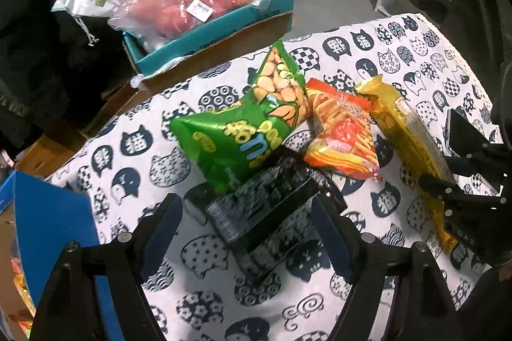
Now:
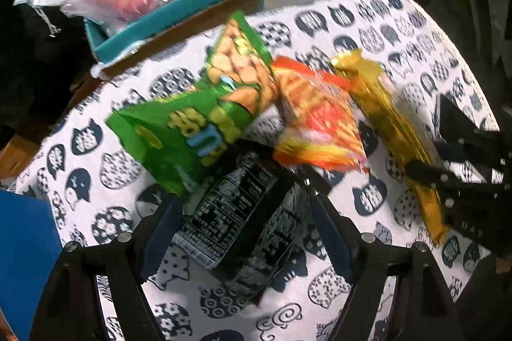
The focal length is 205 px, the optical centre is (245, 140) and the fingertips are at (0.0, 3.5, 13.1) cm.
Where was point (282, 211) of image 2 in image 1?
[303, 209]
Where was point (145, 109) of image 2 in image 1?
[200, 119]
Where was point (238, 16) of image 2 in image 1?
[278, 45]
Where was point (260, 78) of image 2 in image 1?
[297, 97]
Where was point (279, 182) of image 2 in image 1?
[307, 183]
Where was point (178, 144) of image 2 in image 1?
[230, 149]
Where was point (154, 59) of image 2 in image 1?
[201, 76]
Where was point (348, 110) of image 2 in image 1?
[366, 126]
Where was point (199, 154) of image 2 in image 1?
[247, 158]
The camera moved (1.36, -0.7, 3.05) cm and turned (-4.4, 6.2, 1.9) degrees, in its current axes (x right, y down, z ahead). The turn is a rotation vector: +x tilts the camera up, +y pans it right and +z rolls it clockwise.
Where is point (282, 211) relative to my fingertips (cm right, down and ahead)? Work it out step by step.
Match in image 1: (303, 209)
Lens distortion: small
Corrected for the turn = (303, 209) rotated by (4.4, -6.2, -1.9) degrees = (281, 189)
Parallax in y = 189 - 211 = -22 px
Pixels from centre = 189 - 140 = 49 px
Depth = (focal length * move down - pixels from centre * move ahead) / parallax = (205 * (-0.7) - 49 * 3.05) / (-22) = (-143.5 - 149.45) / (-22) = -292.95 / (-22) = 13.3 cm
Right of the camera ≈ 2.5 cm
Down from the camera ≈ 4.8 cm
From the fingertips = (right, down, depth) - fingertips = (2.5, 4.8, 13.3) - (0.0, 3.5, 13.1) = (2.5, 1.3, 0.2) cm
Would the fingertips close on that exact spot? maybe
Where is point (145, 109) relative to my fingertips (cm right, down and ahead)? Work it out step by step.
Match in image 1: (200, 119)
Lens distortion: too large to triangulate
Estimated depth ≈ 11.6 cm
Right of the camera ≈ -6.3 cm
Down from the camera ≈ -1.9 cm
From the fingertips = (right, down, depth) - fingertips = (-6.3, -1.9, 11.6) - (0.0, 3.5, 13.1) = (-6.3, -5.4, -1.5) cm
Would the fingertips close on that exact spot? no
